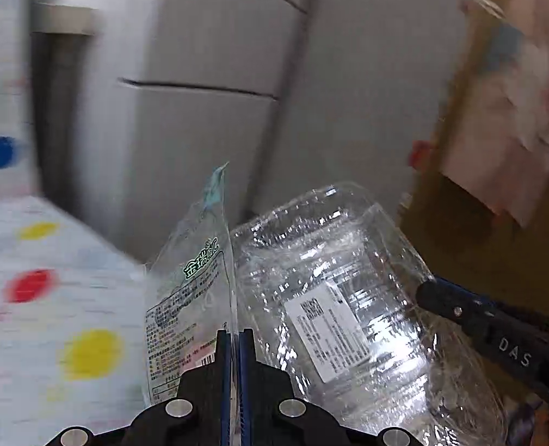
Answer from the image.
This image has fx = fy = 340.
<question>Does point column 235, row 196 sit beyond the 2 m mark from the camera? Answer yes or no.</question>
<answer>no</answer>
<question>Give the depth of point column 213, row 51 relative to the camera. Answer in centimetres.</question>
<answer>58.5</answer>
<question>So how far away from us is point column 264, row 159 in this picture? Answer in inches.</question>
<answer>41.9</answer>
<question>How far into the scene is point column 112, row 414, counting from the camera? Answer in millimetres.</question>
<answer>176</answer>
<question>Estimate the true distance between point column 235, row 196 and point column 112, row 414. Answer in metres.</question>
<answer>0.802</answer>
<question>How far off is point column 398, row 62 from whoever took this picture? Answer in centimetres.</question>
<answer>80.2</answer>
